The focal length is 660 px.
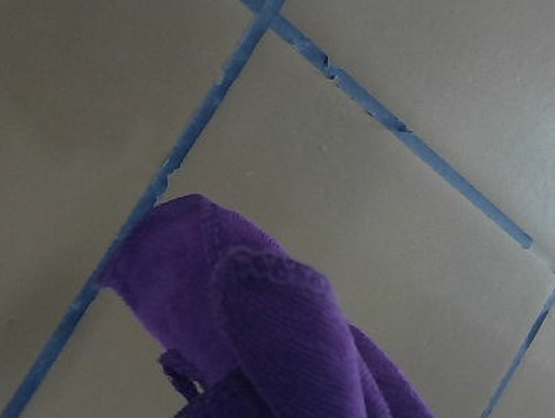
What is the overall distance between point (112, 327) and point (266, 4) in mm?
194

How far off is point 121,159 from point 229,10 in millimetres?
96

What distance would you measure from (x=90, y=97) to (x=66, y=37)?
3.0cm

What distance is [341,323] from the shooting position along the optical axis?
0.116m

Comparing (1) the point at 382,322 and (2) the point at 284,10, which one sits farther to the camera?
(1) the point at 382,322

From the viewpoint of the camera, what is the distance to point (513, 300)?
55.9 centimetres

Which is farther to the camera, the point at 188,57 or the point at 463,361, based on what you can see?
the point at 463,361

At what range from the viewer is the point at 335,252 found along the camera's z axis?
436mm

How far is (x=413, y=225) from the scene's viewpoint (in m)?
0.467

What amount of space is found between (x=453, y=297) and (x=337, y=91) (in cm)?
21.1

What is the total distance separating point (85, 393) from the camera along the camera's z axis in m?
0.373

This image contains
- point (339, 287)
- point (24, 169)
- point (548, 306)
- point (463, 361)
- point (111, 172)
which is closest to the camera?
point (24, 169)

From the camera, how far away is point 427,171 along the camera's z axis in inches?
18.03

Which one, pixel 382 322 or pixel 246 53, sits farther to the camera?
pixel 382 322

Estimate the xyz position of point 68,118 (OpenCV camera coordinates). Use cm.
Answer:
(-9.9, -4.3, 32.2)

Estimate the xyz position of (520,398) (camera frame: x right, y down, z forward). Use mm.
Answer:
(228, 178, 613)

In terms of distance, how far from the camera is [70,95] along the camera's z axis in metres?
0.318

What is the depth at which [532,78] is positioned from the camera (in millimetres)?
486

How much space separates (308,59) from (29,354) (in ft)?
0.715

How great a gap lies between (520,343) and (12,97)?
471 millimetres

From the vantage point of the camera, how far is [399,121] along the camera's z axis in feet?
1.412

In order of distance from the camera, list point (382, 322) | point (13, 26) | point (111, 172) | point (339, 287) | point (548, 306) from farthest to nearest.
1. point (548, 306)
2. point (382, 322)
3. point (339, 287)
4. point (111, 172)
5. point (13, 26)

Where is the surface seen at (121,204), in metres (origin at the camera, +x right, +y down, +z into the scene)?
(-0.081, -0.003, 0.349)
